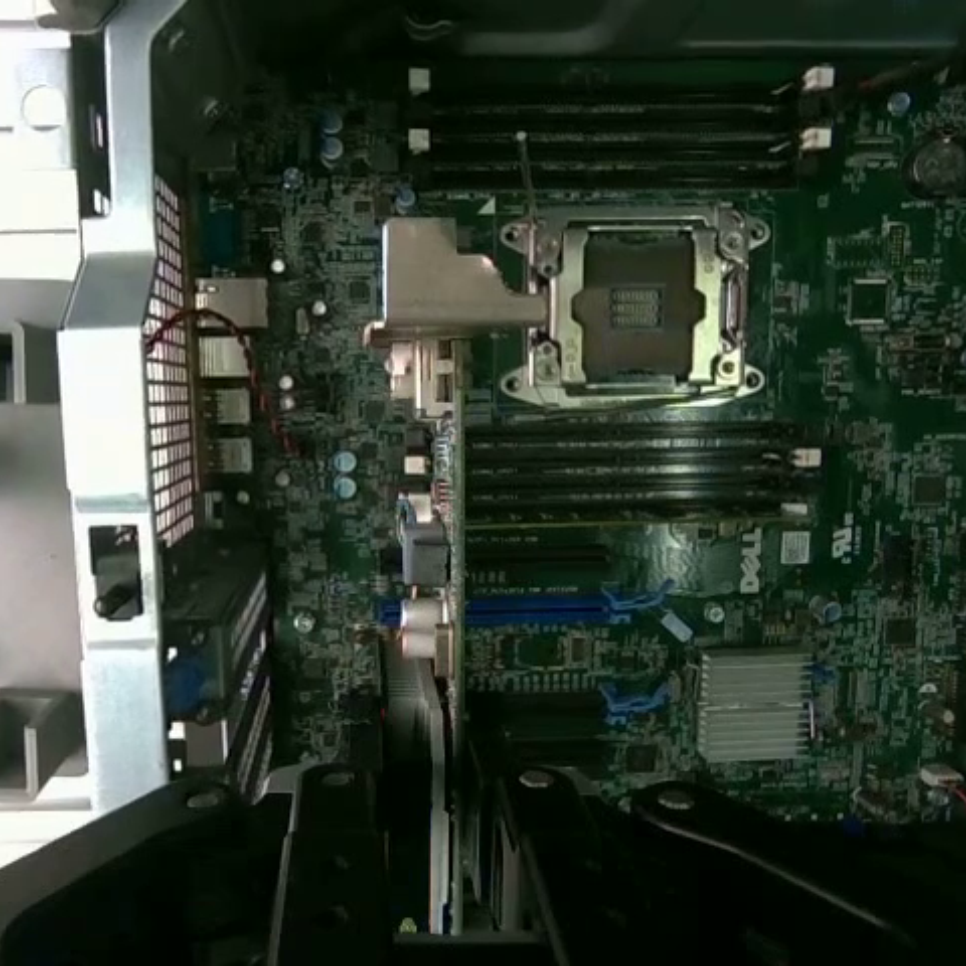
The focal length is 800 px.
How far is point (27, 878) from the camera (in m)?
0.082
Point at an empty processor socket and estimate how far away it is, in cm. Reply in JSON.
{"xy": [632, 302], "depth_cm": 29.9}
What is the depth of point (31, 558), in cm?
32.7
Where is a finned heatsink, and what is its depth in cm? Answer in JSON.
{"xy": [755, 705], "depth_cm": 31.4}
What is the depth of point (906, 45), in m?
0.284
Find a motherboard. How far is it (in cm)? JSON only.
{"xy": [880, 325], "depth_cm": 30.4}
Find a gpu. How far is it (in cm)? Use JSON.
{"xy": [427, 803], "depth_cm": 13.3}
